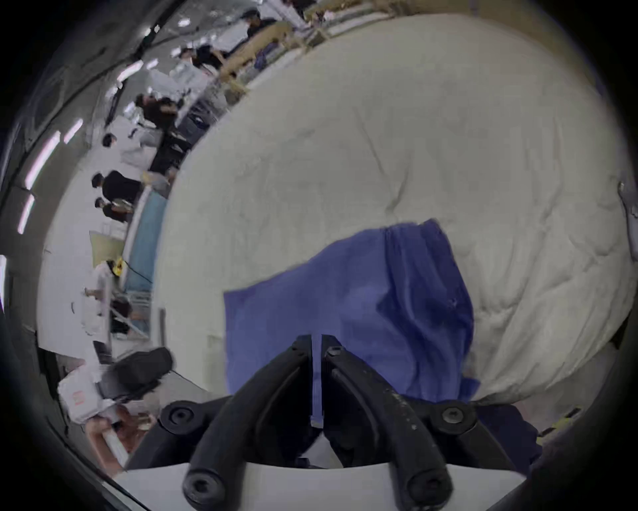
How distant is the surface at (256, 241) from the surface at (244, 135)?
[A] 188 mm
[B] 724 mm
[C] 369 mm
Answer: C
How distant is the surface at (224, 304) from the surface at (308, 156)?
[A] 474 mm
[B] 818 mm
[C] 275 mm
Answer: C
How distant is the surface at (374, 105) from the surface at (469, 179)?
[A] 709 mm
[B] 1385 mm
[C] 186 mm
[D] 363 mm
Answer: C
